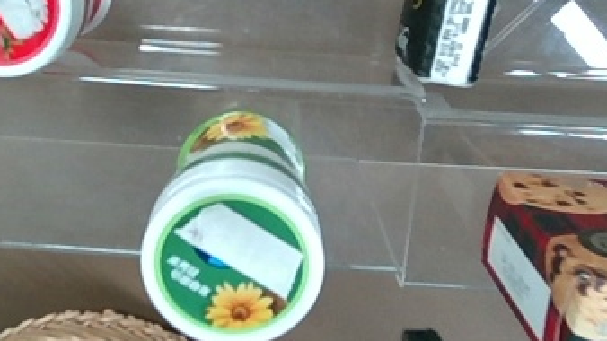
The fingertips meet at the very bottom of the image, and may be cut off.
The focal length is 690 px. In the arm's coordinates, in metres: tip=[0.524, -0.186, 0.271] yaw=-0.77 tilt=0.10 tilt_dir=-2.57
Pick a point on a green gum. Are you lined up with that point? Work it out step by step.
Green gum: pixel (234, 243)
Going straight down, the gripper lands at: (216, 245)
Offset right in the image: about 0.005 m
Offset up in the image: about 0.001 m
Image right, in the arm's axes = (cos(yaw), sin(yaw)) = (cos(-0.77), sin(-0.77)) = (0.718, -0.696)
Image up, in the arm's axes = (-sin(yaw), cos(yaw)) = (0.696, 0.718)
Move = offset right * image right + offset up * image up = 0.005 * (0.718, -0.696) + 0.001 * (0.696, 0.718) = (0.004, -0.003) m
New position = tip + move = (0.524, -0.186) + (0.004, -0.003) = (0.528, -0.189) m
Length of the move = sqrt(0.004^2 + (-0.003)^2) = 0.005 m
Lined up (within 0.02 m)? 0.005 < 0.02, so yes
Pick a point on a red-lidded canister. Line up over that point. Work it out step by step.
Red-lidded canister: pixel (6, 0)
Going straight down, the gripper lands at: (216, 245)
Offset right in the image: about -0.077 m
Offset up in the image: about 0.068 m
Image right, in the arm's axes = (cos(yaw), sin(yaw)) = (cos(-0.77), sin(-0.77)) = (0.718, -0.696)
Image up, in the arm's axes = (-sin(yaw), cos(yaw)) = (0.696, 0.718)
Move = offset right * image right + offset up * image up = -0.077 * (0.718, -0.696) + 0.068 * (0.696, 0.718) = (-0.008, 0.102) m
New position = tip + move = (0.524, -0.186) + (-0.008, 0.102) = (0.516, -0.084) m
Length of the move = sqrt((-0.008)^2 + 0.102^2) = 0.102 m
Lined up to begin with (within 0.02 m)? 0.102 >= 0.02, so no
